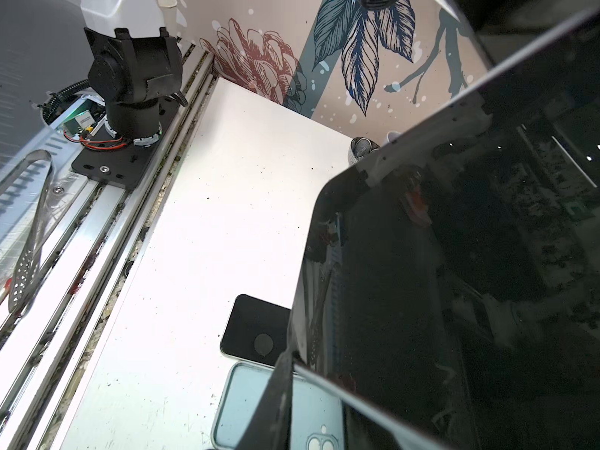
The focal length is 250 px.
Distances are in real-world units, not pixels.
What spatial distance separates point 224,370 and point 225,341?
0.028 m

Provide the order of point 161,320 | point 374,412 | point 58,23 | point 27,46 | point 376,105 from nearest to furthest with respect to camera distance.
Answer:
point 374,412 → point 161,320 → point 27,46 → point 58,23 → point 376,105

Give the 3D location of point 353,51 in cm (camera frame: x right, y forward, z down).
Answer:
(12.9, 58.4, -38.4)

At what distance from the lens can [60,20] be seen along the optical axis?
1.508 ft

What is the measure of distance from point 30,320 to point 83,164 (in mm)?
178

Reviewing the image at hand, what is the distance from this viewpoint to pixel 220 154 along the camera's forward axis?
458mm

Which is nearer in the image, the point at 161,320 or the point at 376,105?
the point at 161,320

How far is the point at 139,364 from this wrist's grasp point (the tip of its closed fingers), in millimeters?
257

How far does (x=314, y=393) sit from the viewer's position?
31.4 centimetres

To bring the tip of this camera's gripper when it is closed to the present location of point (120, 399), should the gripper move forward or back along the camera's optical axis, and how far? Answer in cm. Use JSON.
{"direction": "forward", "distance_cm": 15.9}

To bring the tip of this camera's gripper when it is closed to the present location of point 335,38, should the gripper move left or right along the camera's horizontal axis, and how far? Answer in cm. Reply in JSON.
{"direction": "right", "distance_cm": 7.6}

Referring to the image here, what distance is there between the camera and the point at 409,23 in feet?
1.754

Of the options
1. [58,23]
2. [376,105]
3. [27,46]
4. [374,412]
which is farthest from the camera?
[376,105]

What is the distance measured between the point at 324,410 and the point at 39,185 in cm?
41.8

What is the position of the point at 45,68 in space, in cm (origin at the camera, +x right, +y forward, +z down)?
(-37.4, 40.0, -21.8)

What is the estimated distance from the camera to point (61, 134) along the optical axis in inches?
14.13

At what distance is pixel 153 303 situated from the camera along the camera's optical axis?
304 mm

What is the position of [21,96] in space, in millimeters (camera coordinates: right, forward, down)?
(-368, 363, -161)

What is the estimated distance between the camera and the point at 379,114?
27.41 inches

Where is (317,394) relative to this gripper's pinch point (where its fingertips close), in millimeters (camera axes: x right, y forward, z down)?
(17, 220, 147)

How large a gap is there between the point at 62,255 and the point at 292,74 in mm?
561

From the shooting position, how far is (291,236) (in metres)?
0.428

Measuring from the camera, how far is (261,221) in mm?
419

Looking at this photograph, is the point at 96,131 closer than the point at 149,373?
No

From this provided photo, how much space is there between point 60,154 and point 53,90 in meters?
0.113

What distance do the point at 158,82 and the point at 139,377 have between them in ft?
1.014

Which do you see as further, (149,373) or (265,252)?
(265,252)
